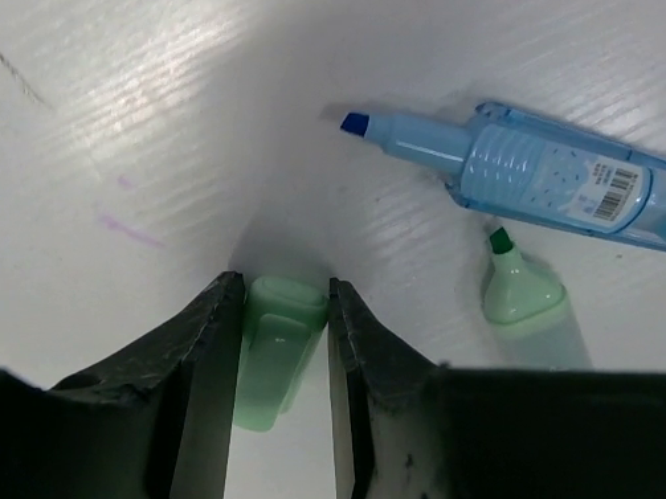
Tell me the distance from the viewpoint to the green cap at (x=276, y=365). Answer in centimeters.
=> 13.9
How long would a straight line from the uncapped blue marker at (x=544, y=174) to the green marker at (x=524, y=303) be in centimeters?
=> 4.0
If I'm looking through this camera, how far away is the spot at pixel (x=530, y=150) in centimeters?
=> 12.5
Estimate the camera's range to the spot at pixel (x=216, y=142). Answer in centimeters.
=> 13.0
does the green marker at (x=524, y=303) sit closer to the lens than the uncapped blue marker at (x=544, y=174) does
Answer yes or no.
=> No
